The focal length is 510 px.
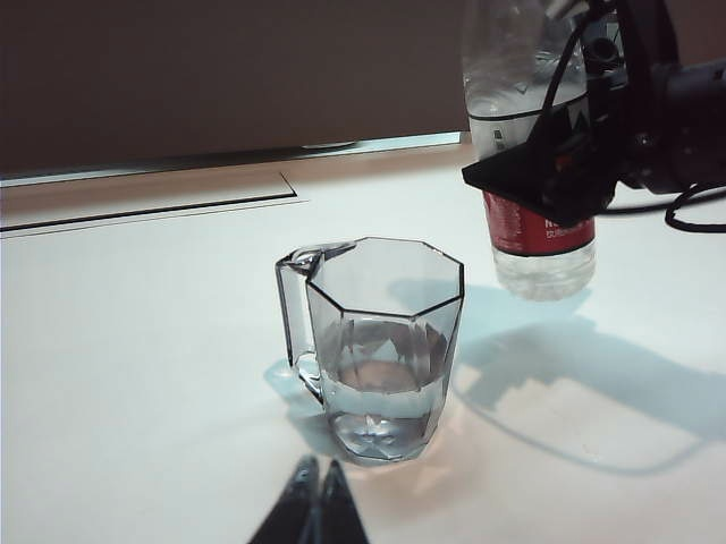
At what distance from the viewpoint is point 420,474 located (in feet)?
0.911

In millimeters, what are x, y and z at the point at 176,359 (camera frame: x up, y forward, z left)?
(-60, 355, 135)

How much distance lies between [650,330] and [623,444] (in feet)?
0.429

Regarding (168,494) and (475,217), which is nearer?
(168,494)

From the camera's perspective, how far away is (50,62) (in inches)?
21.98

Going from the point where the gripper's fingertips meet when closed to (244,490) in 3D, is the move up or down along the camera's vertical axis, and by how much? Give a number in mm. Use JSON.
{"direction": "down", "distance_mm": 74}

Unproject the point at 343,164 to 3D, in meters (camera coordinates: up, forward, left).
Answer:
(0.152, 0.720, 0.041)

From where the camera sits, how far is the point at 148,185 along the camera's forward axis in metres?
0.636

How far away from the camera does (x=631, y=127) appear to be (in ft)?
0.855

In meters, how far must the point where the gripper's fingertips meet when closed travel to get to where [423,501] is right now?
0.189

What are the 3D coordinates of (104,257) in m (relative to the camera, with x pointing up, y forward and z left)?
(0.014, 0.477, 0.247)

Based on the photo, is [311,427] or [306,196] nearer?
[311,427]

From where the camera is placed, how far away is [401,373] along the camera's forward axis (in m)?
0.249

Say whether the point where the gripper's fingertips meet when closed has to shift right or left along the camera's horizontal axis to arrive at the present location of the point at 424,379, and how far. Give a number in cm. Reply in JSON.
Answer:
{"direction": "right", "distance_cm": 3.5}

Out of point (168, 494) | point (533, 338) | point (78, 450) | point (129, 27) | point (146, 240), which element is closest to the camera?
point (168, 494)

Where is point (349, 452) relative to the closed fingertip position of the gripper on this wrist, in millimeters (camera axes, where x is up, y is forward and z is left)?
(-62, 193, 3)

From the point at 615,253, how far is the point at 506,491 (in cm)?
31.7

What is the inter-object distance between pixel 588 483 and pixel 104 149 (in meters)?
0.618

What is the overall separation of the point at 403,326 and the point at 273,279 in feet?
0.791

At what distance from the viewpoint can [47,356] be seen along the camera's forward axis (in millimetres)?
357

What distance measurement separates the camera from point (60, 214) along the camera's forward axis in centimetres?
55.7

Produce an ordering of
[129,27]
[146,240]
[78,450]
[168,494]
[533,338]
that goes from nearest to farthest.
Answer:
[168,494]
[78,450]
[533,338]
[146,240]
[129,27]

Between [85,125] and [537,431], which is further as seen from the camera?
[85,125]

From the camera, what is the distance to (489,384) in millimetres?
338

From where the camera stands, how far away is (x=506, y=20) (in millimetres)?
274

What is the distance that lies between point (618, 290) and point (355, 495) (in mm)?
299

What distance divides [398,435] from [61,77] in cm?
55.3
